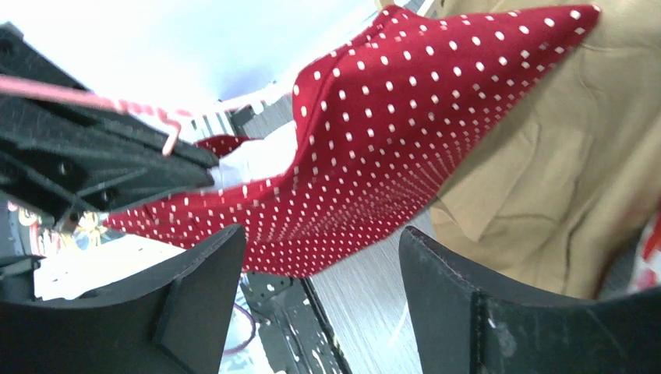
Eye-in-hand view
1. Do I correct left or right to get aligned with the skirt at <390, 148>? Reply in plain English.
Right, that's it.
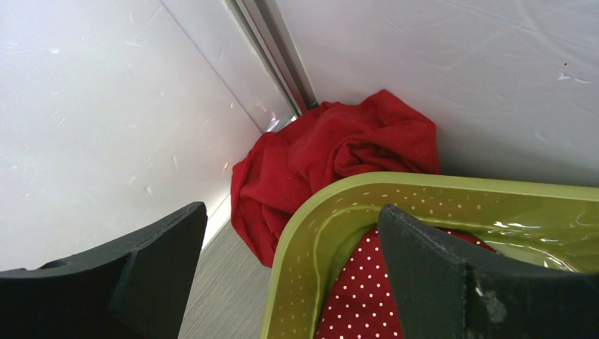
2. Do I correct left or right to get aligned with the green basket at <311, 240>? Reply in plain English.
Right, that's it.
